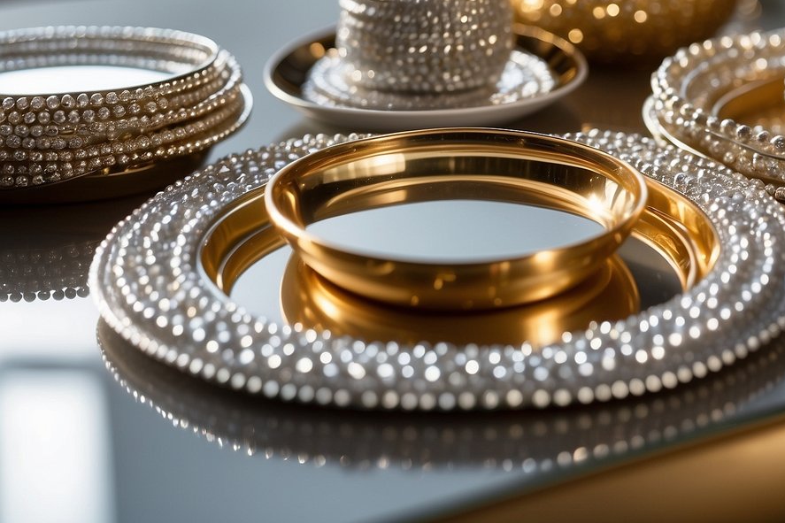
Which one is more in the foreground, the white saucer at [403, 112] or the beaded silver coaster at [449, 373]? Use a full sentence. Of the white saucer at [403, 112] and the beaded silver coaster at [449, 373], the one in front from the camera's view is the beaded silver coaster.
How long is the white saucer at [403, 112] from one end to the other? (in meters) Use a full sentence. The span of the white saucer at [403, 112] along its longest direction is 0.153 meters.
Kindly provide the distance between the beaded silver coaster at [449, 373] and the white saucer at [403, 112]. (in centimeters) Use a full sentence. The direct distance between the beaded silver coaster at [449, 373] and the white saucer at [403, 112] works out to 22.6 centimeters.
